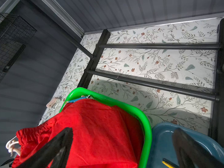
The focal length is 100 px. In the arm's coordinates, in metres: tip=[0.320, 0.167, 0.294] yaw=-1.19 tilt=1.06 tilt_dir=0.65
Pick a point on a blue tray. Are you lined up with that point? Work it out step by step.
Blue tray: pixel (162, 140)
Going straight down, the gripper lands at: (163, 138)
Error right in the picture ≈ -0.005 m
Error up in the picture ≈ -0.004 m
Picture right, in the arm's axes = (cos(yaw), sin(yaw)) = (cos(-1.19), sin(-1.19)) = (0.372, -0.928)
Picture up, in the arm's axes = (-sin(yaw), cos(yaw)) = (0.928, 0.372)
Move = error right * picture right + error up * picture up = -0.005 * (0.372, -0.928) + (-0.004) * (0.928, 0.372) = (-0.006, 0.003) m
New position = tip + move = (0.320, 0.167) + (-0.006, 0.003) = (0.314, 0.170) m
Length of the move = sqrt((-0.006)^2 + 0.003^2) = 0.007 m
Lined up (within 0.02 m)? 0.007 < 0.02, so yes
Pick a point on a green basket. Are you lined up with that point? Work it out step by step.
Green basket: pixel (146, 135)
Going straight down, the gripper lands at: (163, 138)
Error right in the picture ≈ -0.028 m
Error up in the picture ≈ 0.005 m
Picture right, in the arm's axes = (cos(yaw), sin(yaw)) = (cos(-1.19), sin(-1.19)) = (0.372, -0.928)
Picture up, in the arm's axes = (-sin(yaw), cos(yaw)) = (0.928, 0.372)
Move = error right * picture right + error up * picture up = -0.028 * (0.372, -0.928) + 0.005 * (0.928, 0.372) = (-0.006, 0.028) m
New position = tip + move = (0.320, 0.167) + (-0.006, 0.028) = (0.314, 0.195) m
Length of the move = sqrt((-0.006)^2 + 0.028^2) = 0.029 m
Lined up (within 0.02 m)? 0.029 >= 0.02, so no
